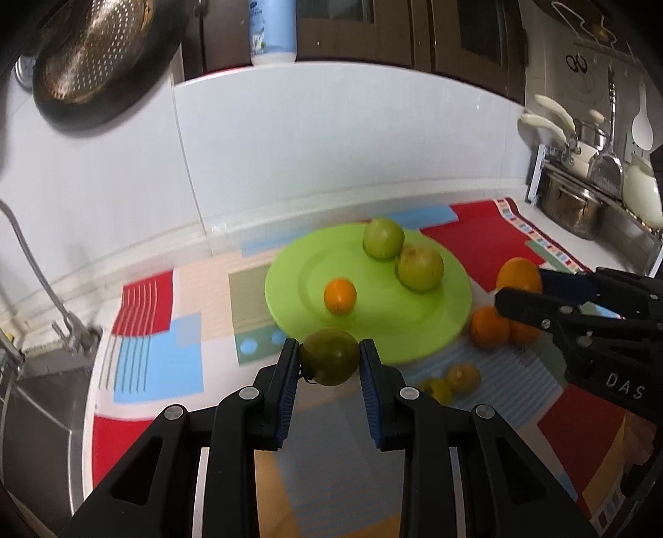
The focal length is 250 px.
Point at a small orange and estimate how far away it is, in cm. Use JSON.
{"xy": [339, 292], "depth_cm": 23.0}
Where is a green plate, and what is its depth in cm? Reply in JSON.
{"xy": [408, 325], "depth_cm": 22.4}
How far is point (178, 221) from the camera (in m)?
0.288
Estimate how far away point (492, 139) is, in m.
0.369
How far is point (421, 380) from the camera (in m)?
0.186
